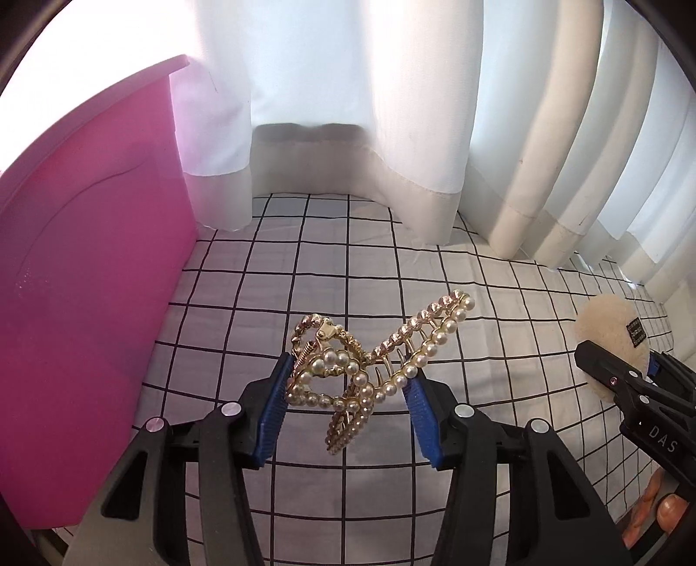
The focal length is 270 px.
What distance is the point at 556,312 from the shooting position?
23.3cm

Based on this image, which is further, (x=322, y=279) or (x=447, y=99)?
(x=322, y=279)

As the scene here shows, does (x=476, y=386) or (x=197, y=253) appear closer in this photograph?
(x=476, y=386)

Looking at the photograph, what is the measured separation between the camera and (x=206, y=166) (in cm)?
19.8

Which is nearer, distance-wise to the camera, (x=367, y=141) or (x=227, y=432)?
(x=227, y=432)

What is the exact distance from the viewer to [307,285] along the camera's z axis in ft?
0.747

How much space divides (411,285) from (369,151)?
0.479 feet

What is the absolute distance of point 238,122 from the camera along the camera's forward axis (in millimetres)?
177

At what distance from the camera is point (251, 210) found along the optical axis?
262 millimetres

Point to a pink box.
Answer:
(87, 270)

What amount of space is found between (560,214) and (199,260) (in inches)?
14.91

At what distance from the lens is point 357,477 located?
0.478 ft

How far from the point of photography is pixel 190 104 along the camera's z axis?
0.481 feet

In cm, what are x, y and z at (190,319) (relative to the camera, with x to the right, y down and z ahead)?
(-13.5, 2.5, 19.9)

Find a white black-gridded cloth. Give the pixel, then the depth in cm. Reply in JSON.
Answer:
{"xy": [331, 270], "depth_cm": 23.8}

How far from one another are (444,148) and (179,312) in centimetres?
25.8

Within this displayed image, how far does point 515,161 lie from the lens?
188 mm

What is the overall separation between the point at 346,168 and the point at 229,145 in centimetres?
13.4

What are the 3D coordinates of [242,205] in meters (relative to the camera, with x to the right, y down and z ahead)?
(-0.107, -0.086, 0.246)
